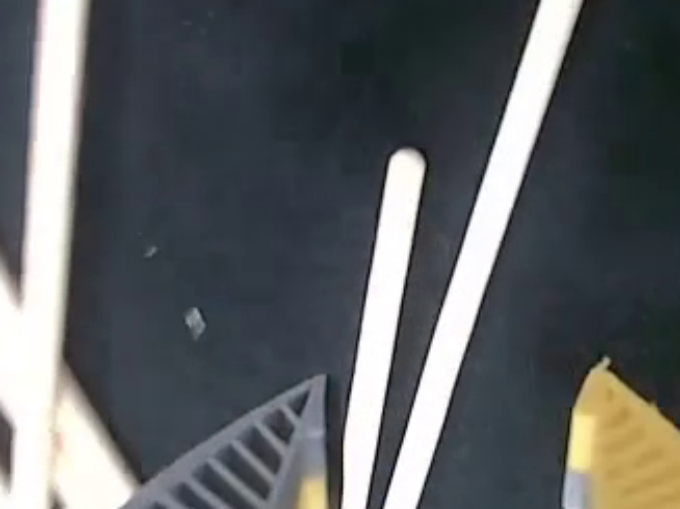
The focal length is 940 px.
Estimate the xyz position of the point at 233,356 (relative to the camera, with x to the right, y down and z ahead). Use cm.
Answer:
(-1.9, 1.8, 16.8)

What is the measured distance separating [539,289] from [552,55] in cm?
3.8

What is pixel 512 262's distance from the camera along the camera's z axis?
15.5 centimetres

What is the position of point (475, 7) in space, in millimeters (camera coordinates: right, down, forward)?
(21, -38, 144)

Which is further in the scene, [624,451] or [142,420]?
[142,420]

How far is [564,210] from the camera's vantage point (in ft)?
0.496

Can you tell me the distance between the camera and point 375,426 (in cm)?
16.7

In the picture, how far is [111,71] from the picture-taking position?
15.7cm

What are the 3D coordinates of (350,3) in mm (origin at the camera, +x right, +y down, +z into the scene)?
(2, -39, 147)

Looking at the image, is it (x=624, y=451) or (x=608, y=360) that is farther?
(x=608, y=360)

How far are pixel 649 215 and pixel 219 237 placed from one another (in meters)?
0.071

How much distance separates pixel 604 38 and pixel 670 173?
0.078 ft

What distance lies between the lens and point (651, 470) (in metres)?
0.108

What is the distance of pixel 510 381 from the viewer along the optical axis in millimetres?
161

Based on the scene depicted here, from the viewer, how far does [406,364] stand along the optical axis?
163 millimetres

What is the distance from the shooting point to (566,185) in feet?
0.492

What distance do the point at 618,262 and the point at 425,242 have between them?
0.032 m

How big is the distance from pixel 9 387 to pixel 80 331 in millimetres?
16

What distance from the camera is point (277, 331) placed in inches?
6.49

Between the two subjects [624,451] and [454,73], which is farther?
[454,73]
